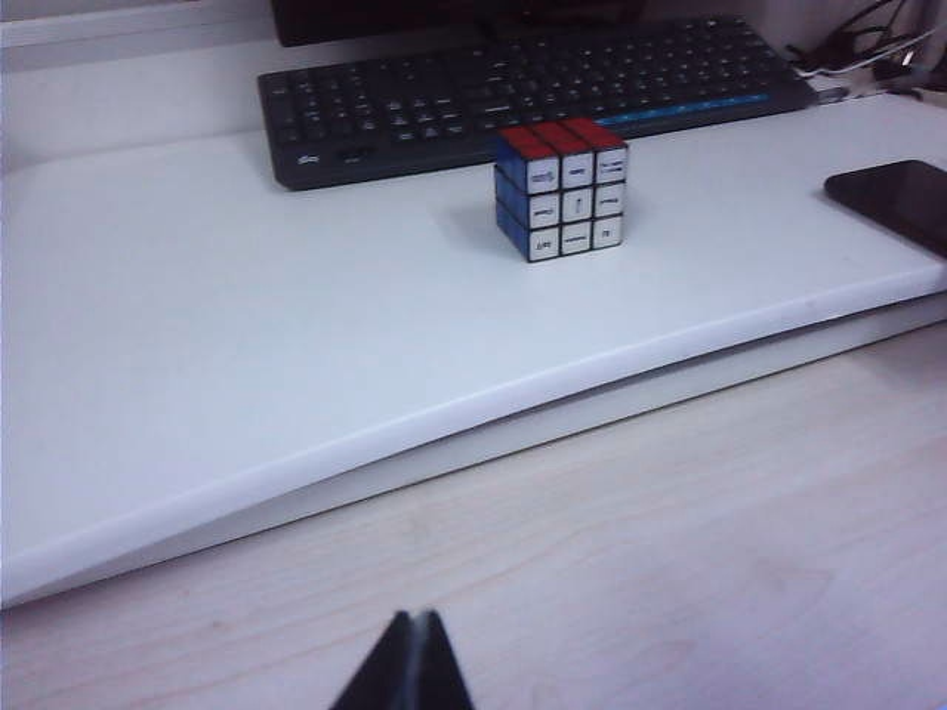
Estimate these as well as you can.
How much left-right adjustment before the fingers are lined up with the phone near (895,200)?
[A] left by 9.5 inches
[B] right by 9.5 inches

B

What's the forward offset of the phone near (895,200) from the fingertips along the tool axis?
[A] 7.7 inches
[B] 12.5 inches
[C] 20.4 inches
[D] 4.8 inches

B

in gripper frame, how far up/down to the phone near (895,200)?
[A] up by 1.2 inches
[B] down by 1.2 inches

B

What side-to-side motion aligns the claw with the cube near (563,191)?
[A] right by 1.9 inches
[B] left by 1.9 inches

A

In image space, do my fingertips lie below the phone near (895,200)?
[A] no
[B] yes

B

